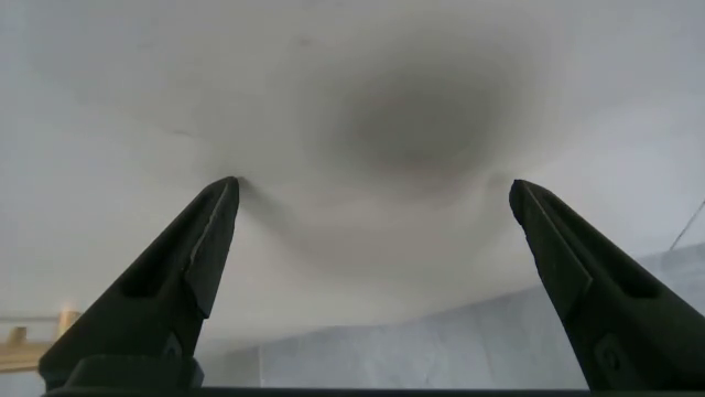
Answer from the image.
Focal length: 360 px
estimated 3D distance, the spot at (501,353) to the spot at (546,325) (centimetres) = 8.7
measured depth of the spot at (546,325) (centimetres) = 57.0
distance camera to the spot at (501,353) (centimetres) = 60.2
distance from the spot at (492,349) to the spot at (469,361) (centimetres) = 4.8
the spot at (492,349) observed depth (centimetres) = 61.1
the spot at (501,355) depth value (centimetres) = 60.1
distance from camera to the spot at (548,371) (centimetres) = 55.3
